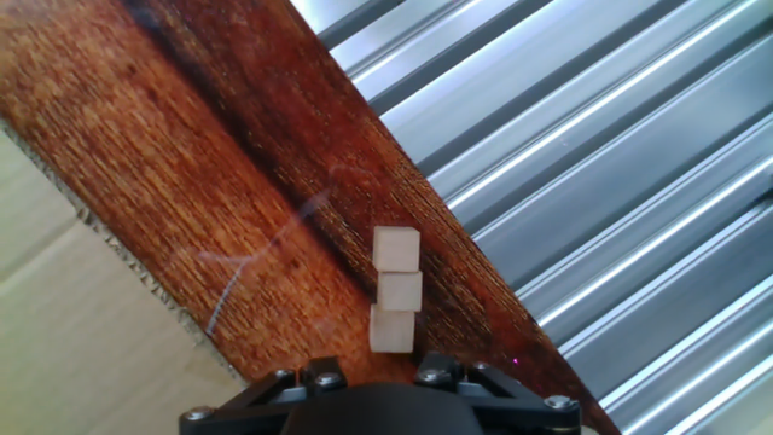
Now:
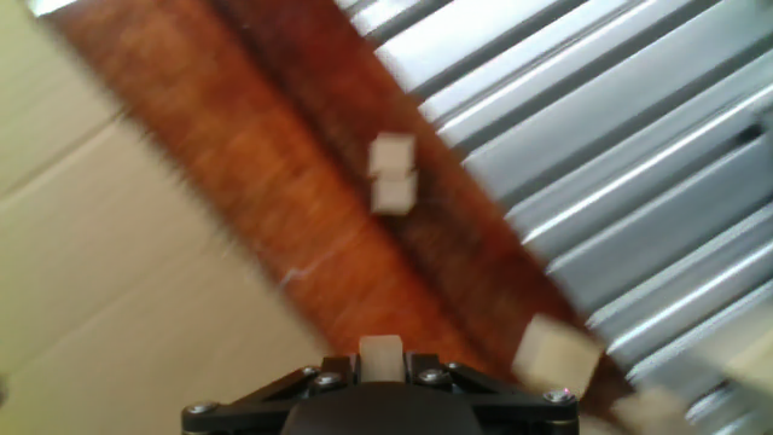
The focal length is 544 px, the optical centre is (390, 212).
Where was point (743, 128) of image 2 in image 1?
[761, 192]
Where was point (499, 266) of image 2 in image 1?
[512, 355]
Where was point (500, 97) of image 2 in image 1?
[509, 172]
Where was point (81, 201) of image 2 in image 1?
[37, 319]
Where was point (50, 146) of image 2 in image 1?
out of view
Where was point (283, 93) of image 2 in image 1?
[268, 180]
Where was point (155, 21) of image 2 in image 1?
[111, 101]
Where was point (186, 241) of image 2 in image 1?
[165, 355]
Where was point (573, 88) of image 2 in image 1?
[585, 160]
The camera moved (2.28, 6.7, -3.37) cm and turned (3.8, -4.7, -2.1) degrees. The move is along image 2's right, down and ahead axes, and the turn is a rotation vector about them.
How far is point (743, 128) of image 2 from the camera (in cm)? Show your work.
Same point in image 1: (761, 192)
Lens distortion: small
Without the rotation = (761, 192) rotated by (-3.8, 4.7, 2.1) degrees = (831, 243)
Parallax in y = 243 − 128 = 115 px
Pixels from centre = 243 − 212 = 31 px
Depth = (focal length × move down − pixels from centre × move ahead) / parallax = (544 × 6.7 − 31 × (-3.37)) / 115 = (3644.8 − (-104.47)) / 115 = 3749.27 / 115 = 32.6 cm
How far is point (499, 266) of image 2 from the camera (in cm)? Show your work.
Same point in image 1: (512, 355)
Lens distortion: small
Without the rotation = (512, 355) rotated by (-3.8, 4.7, 2.1) degrees = (557, 403)
Parallax in y = 403 − 266 = 137 px
Pixels from centre = 403 − 212 = 191 px
Depth = (focal length × move down − pixels from centre × move ahead) / parallax = (544 × 6.7 − 191 × (-3.37)) / 137 = (3644.8 − (-643.67)) / 137 = 4288.47 / 137 = 31.3 cm
